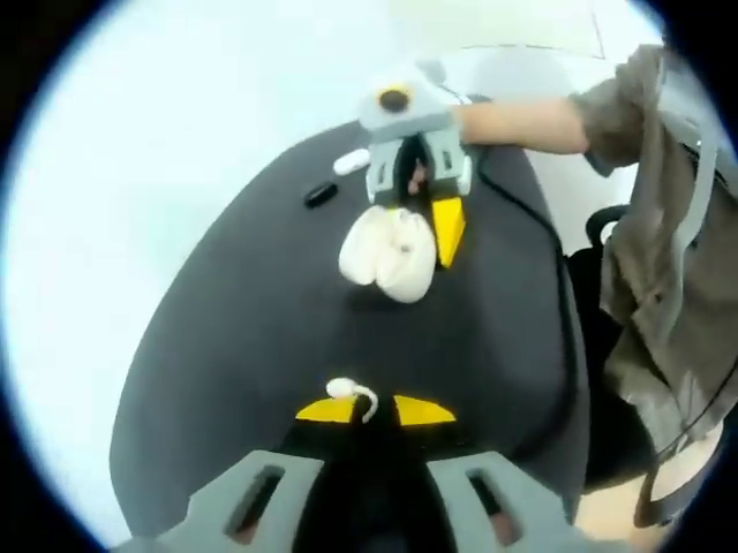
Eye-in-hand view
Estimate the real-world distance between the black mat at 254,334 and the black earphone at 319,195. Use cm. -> 19.2 centimetres
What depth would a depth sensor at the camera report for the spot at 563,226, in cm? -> 67.6 centimetres
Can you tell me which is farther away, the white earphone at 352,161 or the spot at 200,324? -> the white earphone at 352,161
